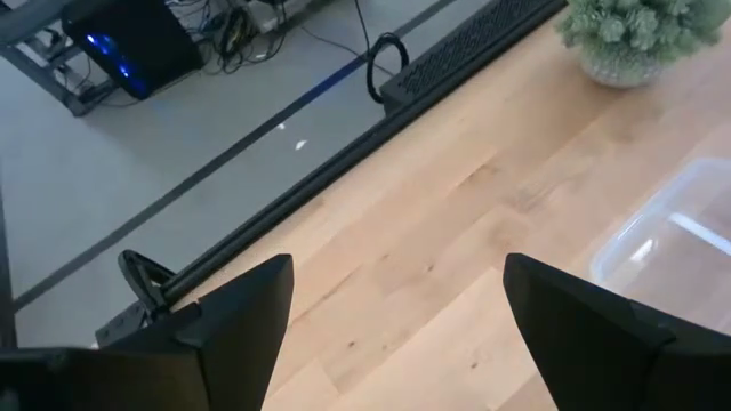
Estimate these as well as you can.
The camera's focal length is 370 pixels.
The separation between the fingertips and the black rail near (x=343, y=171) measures 369 mm.
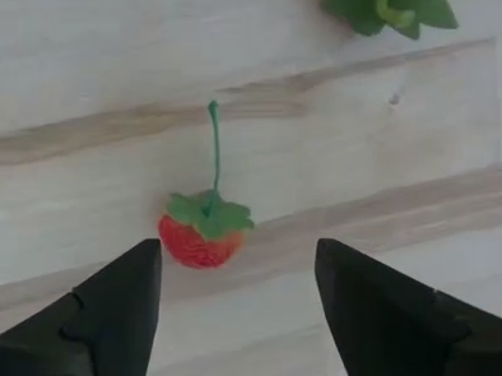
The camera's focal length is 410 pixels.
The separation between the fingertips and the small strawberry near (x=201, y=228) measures 20 mm.
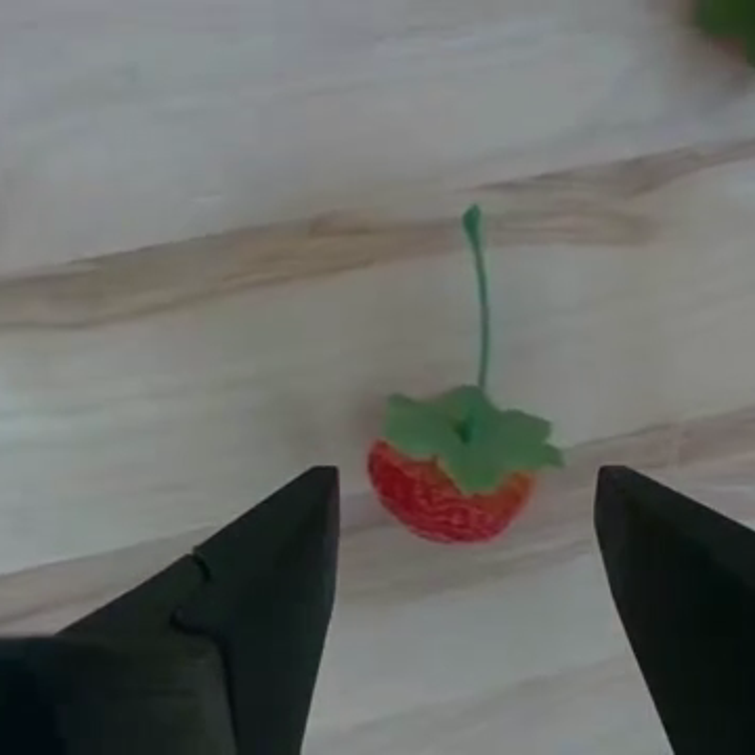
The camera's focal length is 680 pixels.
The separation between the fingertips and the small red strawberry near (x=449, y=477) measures 8 mm.
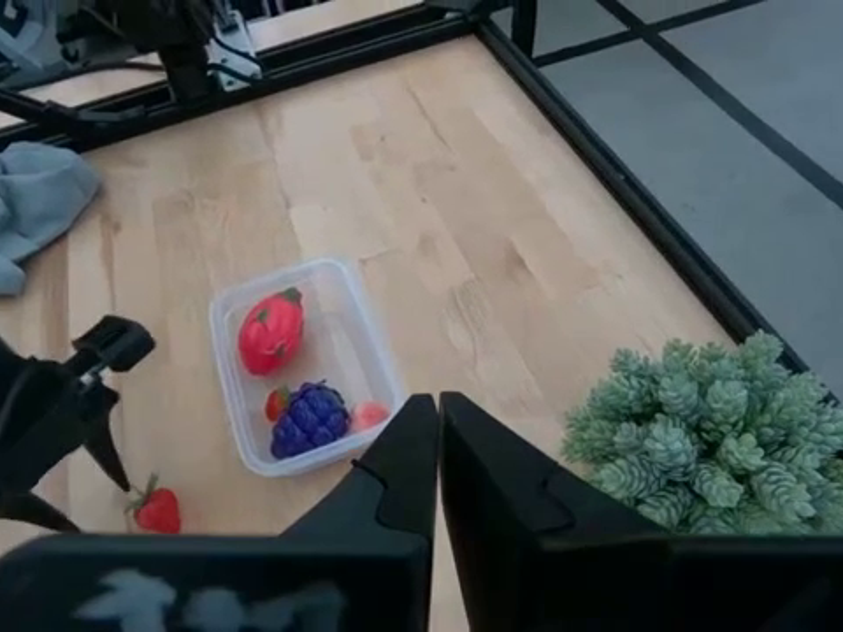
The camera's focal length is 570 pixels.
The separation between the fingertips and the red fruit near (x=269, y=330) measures 358 mm.
